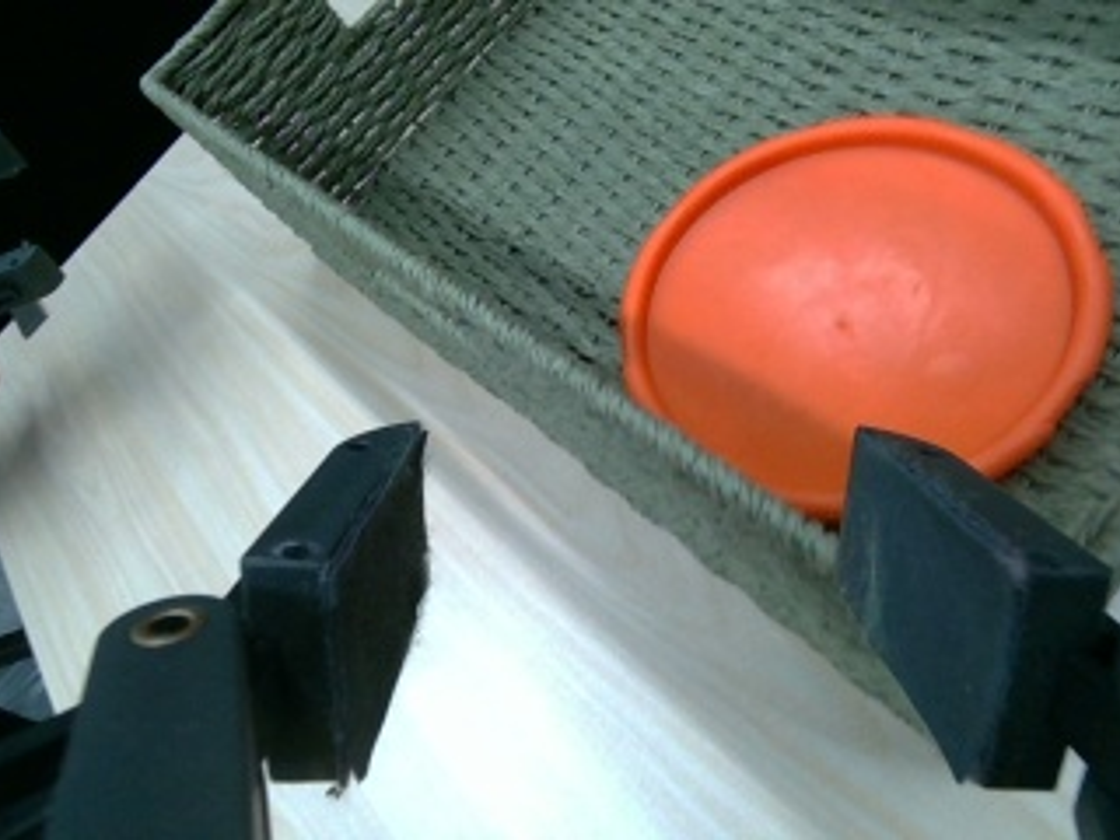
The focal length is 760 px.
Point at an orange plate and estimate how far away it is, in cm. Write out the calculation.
Location: (873, 281)
Edge pixels: (699, 185), (1051, 427)
Size in pixels = √((1051 − 699)² + (427 − 185)²) = 427 px
Actual size ≈ 14.4 cm
Distance from the camera = focal length × actual size / size in pixels = 760 × 14.4 / 427 = 25.6 cm
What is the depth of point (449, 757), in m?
0.266
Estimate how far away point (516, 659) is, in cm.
27.0
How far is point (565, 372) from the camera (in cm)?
16.2
